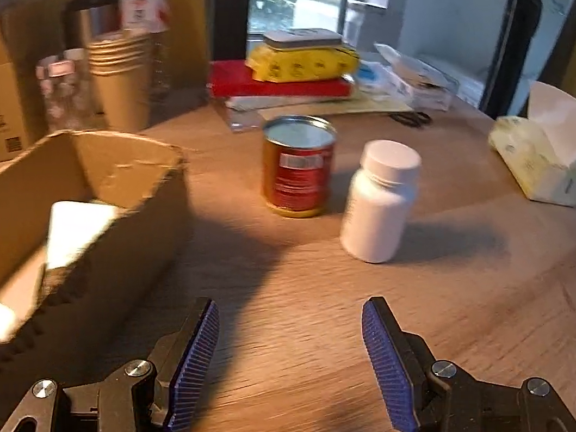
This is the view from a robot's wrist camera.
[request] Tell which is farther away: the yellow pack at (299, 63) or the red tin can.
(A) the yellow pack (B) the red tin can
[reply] (A) the yellow pack
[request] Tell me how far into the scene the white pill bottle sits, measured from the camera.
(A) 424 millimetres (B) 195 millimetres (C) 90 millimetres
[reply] (B) 195 millimetres
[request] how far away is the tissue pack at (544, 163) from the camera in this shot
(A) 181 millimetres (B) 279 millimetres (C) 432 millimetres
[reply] (B) 279 millimetres
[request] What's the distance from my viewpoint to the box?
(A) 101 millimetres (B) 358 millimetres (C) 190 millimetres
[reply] (C) 190 millimetres
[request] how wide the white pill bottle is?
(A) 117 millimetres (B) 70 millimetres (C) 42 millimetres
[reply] (C) 42 millimetres
